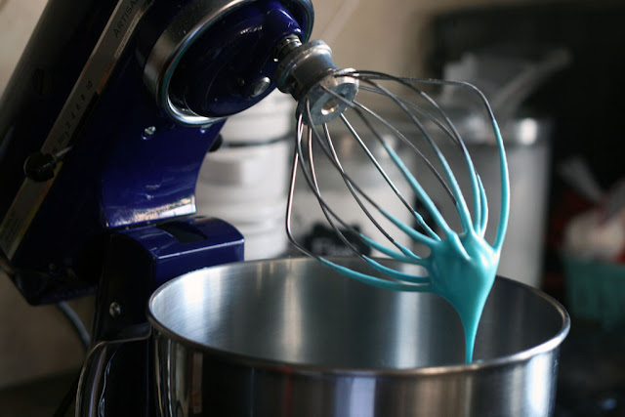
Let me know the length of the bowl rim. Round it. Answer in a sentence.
Measured along its longest side, the bowl rim is about 8 inches.
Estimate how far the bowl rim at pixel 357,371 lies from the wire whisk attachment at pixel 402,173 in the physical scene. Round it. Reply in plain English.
Straight-line distance, the wire whisk attachment at pixel 402,173 to the bowl rim at pixel 357,371: 5 inches.
